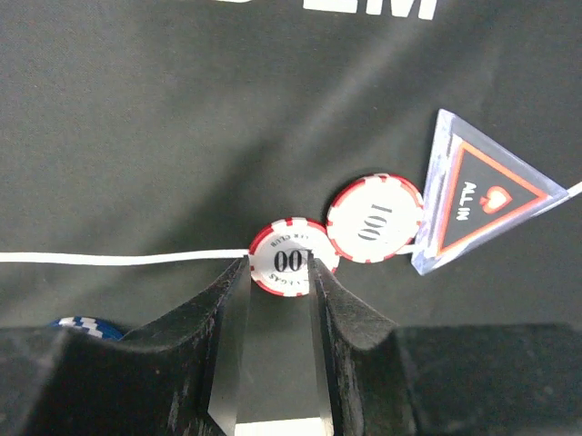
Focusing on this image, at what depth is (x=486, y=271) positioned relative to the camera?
178 mm

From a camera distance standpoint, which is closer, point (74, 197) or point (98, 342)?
point (98, 342)

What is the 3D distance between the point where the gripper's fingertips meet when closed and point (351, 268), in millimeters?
37

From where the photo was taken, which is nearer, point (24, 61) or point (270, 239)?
point (24, 61)

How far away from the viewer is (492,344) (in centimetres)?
3.3

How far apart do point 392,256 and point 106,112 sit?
0.13 m

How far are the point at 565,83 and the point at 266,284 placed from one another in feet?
0.47

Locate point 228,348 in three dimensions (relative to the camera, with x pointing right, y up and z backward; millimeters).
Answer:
(-19, -37, -102)

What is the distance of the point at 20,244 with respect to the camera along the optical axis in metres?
0.14

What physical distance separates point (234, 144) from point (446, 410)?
11.6 cm

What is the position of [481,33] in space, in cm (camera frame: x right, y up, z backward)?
(6.6, 6.5, -12.3)

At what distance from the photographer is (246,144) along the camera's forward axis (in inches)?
5.19

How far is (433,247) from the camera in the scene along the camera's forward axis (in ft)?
0.52

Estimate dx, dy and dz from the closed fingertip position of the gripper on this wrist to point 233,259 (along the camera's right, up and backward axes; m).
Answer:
(-0.020, 0.003, -0.006)

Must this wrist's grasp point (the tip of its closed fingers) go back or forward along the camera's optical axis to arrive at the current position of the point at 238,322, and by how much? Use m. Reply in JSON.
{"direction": "back", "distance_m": 0.027}

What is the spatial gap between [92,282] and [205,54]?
0.10 metres

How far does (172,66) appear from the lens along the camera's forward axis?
11.6cm

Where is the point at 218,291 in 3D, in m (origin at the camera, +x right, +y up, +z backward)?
(-0.022, -0.021, -0.106)

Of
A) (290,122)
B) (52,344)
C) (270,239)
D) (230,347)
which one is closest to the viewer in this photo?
(52,344)

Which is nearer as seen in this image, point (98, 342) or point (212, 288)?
point (98, 342)

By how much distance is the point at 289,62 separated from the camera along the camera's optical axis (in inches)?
4.72

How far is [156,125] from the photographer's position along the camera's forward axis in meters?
0.12

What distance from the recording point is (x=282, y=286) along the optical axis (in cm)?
16.1

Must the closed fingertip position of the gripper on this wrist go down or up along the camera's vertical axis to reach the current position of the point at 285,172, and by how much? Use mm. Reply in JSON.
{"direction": "up", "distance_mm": 38}

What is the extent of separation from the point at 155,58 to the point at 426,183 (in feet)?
0.36

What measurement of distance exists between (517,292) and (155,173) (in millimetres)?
189

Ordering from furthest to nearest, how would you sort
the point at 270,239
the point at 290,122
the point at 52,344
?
the point at 270,239 → the point at 290,122 → the point at 52,344
